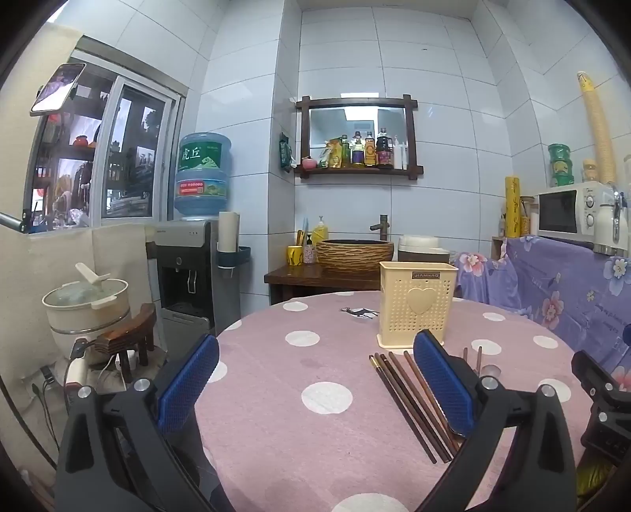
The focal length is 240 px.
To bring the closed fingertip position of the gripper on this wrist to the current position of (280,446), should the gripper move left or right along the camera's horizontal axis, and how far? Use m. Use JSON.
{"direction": "left", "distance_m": 0.036}

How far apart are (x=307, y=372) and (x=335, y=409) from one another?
0.10 m

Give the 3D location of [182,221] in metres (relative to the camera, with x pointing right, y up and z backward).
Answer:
(-0.565, 0.183, -0.901)

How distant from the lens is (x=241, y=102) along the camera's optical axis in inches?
40.90

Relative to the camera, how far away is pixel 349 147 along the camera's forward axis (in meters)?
1.29

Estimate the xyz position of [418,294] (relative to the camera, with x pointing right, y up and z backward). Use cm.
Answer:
(18.1, -5.3, -39.7)

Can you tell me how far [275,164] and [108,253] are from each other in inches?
34.89

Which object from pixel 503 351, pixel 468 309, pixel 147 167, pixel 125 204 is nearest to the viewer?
pixel 503 351

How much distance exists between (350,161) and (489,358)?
48.71 inches

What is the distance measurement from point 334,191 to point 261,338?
1.14 metres

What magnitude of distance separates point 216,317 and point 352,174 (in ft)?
3.58

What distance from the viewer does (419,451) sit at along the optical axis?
7.02 inches

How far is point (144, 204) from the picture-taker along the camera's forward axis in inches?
36.88

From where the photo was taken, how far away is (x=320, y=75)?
1.29 m

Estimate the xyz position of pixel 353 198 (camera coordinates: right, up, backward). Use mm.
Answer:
(225, 395, -1399)

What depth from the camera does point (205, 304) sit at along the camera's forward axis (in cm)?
94.9

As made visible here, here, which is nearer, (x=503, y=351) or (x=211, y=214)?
(x=503, y=351)

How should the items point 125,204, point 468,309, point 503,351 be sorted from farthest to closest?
point 125,204 > point 468,309 > point 503,351

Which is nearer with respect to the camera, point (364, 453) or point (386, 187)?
point (364, 453)

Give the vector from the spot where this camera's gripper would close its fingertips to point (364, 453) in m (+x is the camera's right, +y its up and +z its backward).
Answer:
(0.050, -0.159, -0.058)

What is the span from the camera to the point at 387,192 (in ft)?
4.42

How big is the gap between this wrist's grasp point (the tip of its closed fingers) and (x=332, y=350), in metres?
0.32

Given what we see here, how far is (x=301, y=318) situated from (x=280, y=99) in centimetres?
118.1

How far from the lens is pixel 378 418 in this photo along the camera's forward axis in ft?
0.79

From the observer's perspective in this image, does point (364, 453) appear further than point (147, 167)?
No

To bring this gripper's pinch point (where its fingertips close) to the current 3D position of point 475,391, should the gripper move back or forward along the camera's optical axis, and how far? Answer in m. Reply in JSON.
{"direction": "back", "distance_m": 0.070}

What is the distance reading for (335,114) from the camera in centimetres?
133.3
